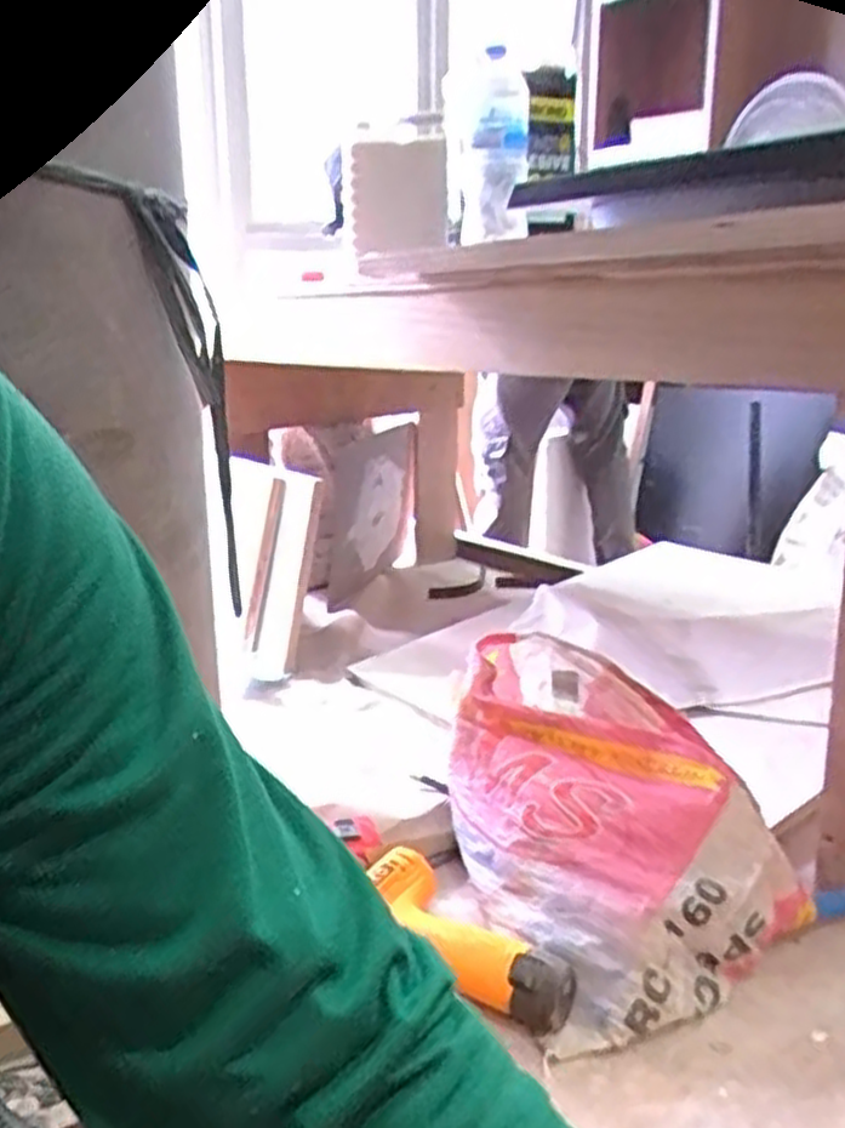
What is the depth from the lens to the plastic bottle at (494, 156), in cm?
110.3
